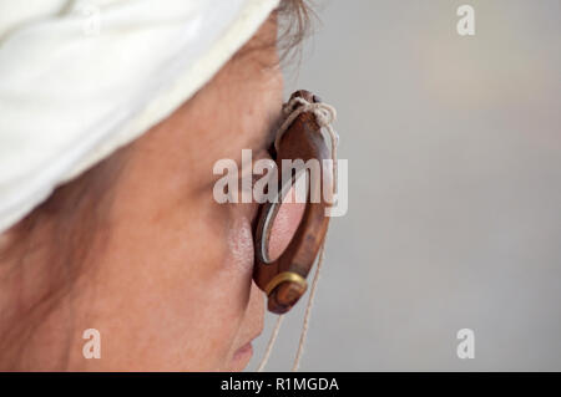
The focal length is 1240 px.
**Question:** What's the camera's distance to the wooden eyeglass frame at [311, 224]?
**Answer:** Around 45.0 centimetres.

